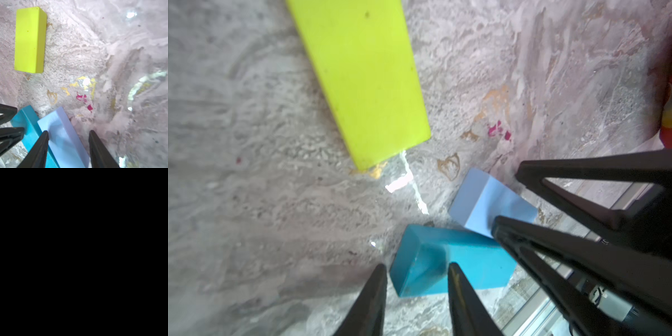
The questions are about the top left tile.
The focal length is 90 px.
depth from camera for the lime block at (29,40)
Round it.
9 centimeters

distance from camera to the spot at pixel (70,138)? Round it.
9 centimeters

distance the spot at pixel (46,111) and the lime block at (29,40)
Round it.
8 centimeters

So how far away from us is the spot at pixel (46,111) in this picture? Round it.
11 centimeters

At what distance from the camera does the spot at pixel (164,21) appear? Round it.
8 centimeters

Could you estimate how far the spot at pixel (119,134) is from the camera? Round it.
10 centimeters

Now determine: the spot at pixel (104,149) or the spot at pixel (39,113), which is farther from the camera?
The spot at pixel (39,113)

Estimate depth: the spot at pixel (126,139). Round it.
10 centimeters

